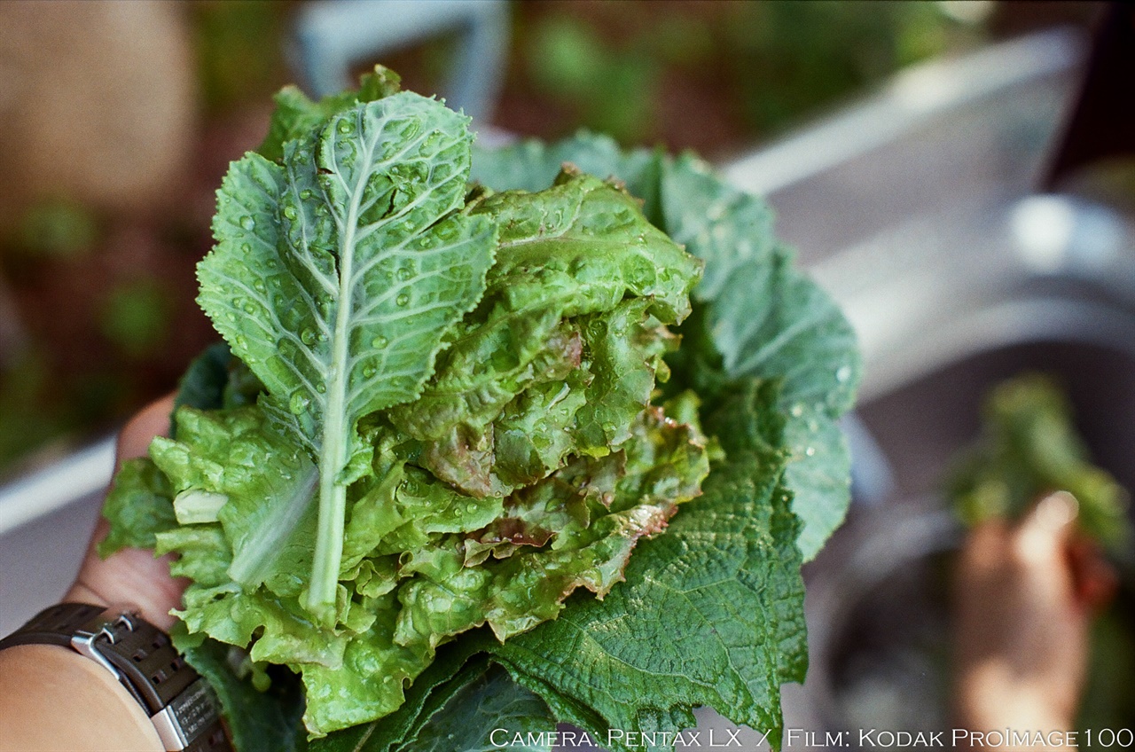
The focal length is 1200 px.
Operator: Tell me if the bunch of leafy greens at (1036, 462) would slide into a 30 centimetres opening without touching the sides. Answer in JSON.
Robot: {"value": true}
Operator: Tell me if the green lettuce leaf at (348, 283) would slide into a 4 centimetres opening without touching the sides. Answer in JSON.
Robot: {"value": false}
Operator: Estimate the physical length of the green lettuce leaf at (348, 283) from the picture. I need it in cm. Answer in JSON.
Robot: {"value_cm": 18.1}
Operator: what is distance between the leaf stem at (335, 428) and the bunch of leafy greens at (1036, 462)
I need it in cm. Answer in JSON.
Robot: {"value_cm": 48.7}
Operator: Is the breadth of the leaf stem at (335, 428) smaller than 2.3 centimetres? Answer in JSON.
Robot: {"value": true}
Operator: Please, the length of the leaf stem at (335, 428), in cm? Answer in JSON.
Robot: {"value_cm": 16.5}
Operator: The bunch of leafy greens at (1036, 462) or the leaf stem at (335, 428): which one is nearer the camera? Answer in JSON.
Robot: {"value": "leaf stem"}
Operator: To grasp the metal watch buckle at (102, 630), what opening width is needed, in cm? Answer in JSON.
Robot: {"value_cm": 2.4}
